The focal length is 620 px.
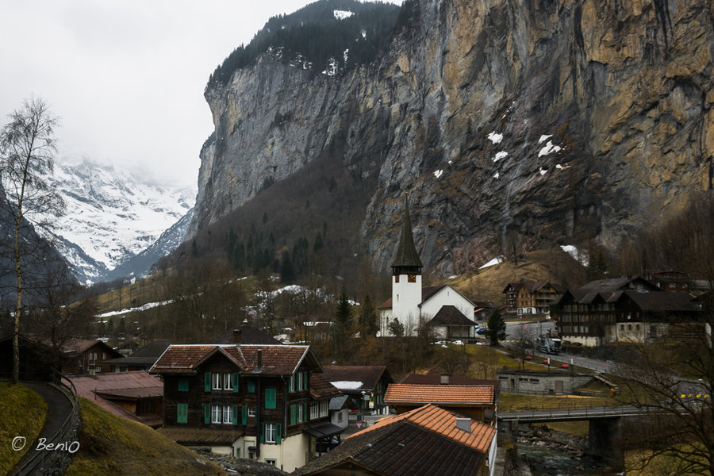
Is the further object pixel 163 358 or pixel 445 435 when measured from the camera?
pixel 163 358

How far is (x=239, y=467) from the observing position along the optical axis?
98.2 ft

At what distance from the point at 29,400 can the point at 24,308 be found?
326 cm

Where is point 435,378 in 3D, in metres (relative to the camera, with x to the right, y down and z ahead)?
(6.04, 10.83, 47.75)

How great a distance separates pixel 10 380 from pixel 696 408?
39.0m

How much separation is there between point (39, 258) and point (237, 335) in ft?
82.8

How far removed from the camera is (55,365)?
2633cm

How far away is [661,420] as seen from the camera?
4244 cm

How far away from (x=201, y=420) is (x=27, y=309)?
62.6 ft

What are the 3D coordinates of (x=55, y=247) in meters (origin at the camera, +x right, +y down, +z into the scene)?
(-11.16, 0.37, 22.83)

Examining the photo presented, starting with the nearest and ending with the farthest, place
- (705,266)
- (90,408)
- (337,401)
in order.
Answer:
(90,408) → (705,266) → (337,401)

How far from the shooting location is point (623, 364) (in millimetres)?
59219

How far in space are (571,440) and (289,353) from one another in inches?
1240

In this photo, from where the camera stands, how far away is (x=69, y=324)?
33.5 meters

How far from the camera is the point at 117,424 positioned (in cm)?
2425

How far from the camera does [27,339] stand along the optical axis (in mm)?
24906

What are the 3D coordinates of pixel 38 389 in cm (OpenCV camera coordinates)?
(-1220, 579, 2364)

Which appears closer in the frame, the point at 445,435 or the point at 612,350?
the point at 445,435

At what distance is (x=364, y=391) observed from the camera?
2116 inches

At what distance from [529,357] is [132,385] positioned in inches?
1733

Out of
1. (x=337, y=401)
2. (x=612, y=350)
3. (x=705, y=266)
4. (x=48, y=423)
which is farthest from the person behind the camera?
(x=612, y=350)

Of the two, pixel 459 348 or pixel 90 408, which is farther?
pixel 459 348

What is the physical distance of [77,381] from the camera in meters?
44.3
